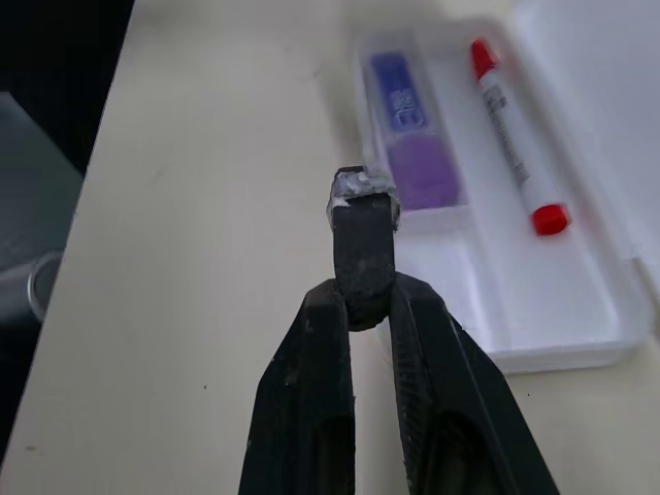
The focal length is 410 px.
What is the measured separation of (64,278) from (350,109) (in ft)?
0.57

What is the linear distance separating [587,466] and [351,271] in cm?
11.4

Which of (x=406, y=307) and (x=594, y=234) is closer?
(x=406, y=307)

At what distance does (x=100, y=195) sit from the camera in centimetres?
22.2

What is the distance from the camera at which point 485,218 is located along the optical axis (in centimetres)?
18.7

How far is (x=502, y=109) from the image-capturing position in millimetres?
209

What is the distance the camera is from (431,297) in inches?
3.22

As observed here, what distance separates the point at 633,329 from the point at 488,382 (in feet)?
0.42

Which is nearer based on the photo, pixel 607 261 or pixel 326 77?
pixel 607 261

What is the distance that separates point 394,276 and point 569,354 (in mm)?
103

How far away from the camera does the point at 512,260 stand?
0.17 metres

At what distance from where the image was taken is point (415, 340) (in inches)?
2.81

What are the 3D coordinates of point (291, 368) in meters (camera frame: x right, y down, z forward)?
(-0.006, 0.021, 0.069)

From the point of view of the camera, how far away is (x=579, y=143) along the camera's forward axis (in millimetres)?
188

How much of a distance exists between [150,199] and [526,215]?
0.19 metres

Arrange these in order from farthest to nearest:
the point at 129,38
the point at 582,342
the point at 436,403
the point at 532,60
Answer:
the point at 129,38 > the point at 532,60 > the point at 582,342 > the point at 436,403

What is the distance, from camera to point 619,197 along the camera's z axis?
0.550 ft

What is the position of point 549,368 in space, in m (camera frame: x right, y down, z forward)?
(0.085, 0.046, 0.152)

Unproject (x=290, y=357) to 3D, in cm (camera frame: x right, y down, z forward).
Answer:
(-0.6, 2.0, 7.2)

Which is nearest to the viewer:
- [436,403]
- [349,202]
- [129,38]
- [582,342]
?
[436,403]

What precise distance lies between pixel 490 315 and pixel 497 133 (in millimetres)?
100

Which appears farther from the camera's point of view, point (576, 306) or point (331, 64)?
point (331, 64)

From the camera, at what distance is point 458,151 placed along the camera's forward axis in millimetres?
209
